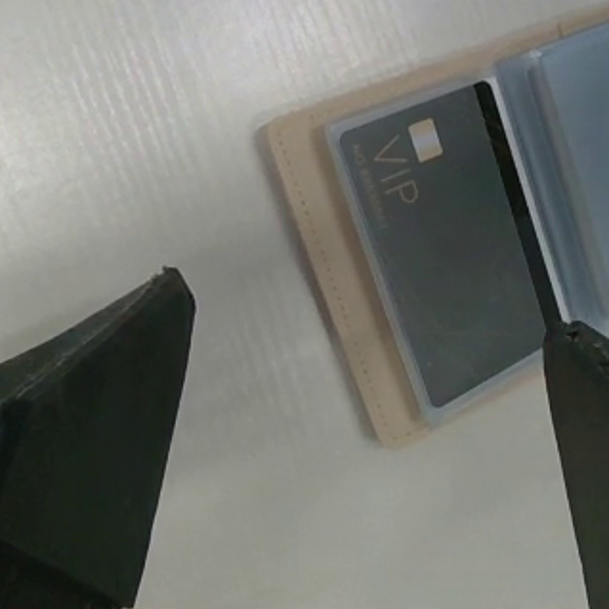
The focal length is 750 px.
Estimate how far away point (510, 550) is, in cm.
25.0
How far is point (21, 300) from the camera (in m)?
0.192
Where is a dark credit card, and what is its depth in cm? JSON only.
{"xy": [438, 256], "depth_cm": 22.0}
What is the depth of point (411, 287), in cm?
21.8
